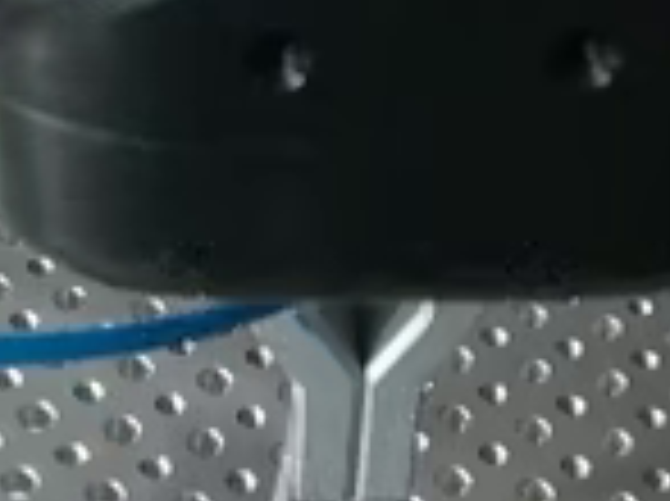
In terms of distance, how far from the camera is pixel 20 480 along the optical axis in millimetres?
312

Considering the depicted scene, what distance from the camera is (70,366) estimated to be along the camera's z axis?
33.6 cm

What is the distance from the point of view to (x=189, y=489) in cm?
31.4

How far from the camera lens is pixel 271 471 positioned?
32.2 centimetres

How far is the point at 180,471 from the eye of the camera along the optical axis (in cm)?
31.7

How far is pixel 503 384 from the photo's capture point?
35.5 centimetres

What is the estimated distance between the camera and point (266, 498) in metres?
0.315

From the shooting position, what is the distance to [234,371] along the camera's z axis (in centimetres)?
34.3
